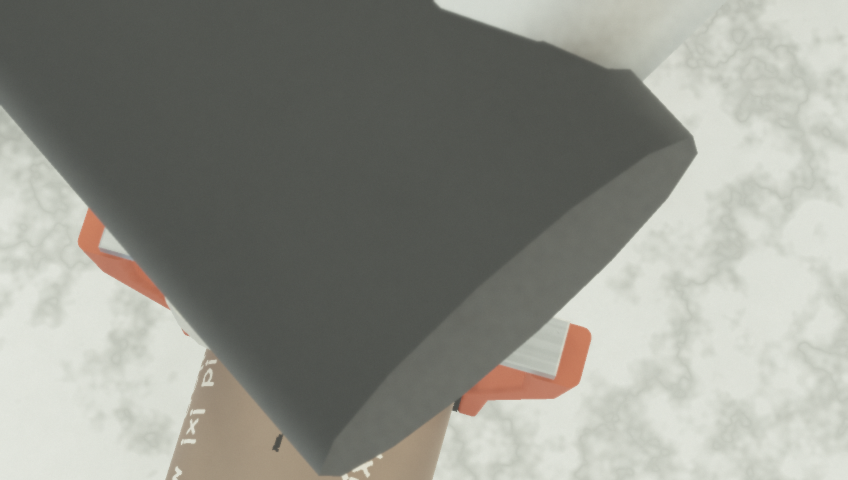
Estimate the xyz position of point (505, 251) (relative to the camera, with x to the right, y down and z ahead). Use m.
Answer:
(0.014, 0.002, 0.375)

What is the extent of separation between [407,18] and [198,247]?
0.06 meters

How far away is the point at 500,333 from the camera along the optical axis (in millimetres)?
433

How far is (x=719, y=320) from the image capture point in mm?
836

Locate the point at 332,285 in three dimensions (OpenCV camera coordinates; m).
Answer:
(-0.016, 0.008, 0.382)

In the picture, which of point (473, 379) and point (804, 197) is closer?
point (473, 379)

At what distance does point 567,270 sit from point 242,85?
0.267ft

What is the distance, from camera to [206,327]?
412 mm

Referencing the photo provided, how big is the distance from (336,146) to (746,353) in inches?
18.75

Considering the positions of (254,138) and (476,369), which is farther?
(476,369)

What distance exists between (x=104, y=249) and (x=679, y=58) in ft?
1.17

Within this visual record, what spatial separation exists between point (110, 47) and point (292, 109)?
0.04m

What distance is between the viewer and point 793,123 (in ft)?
2.81

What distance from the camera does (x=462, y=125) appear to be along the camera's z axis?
381mm

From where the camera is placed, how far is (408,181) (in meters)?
0.38

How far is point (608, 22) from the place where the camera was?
1.309 ft

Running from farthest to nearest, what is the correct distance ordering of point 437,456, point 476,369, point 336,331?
point 437,456, point 476,369, point 336,331

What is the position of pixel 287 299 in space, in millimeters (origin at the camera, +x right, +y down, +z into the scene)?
(-24, 11, 388)

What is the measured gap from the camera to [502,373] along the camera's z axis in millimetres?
607

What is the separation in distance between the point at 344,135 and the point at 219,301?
4.2cm

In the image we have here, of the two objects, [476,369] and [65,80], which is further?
[476,369]

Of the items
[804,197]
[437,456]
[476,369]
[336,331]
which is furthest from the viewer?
[804,197]

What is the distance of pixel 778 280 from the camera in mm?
840
